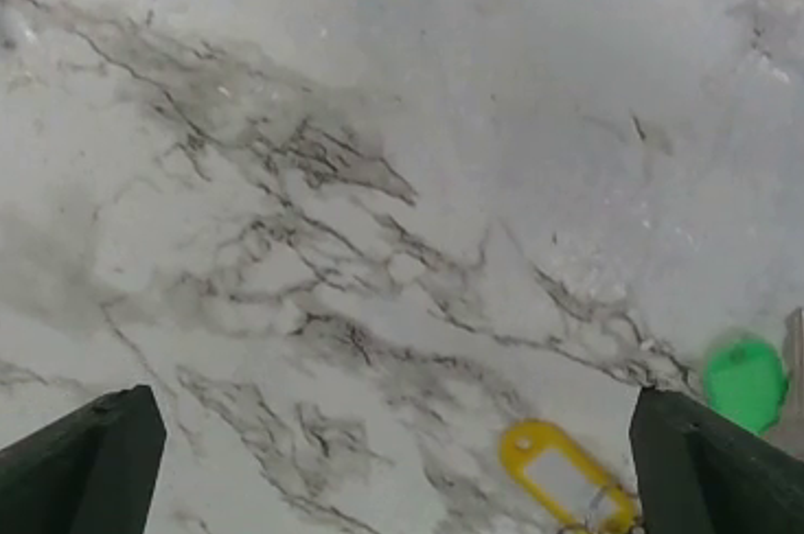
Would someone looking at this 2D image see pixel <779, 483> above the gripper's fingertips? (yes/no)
No

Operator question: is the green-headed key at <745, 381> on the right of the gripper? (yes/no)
Yes

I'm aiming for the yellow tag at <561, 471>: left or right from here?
right

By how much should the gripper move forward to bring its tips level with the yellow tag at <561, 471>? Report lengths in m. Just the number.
0.051

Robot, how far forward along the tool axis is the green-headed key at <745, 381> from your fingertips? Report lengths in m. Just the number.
0.057

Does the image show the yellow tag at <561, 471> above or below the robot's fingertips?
Below

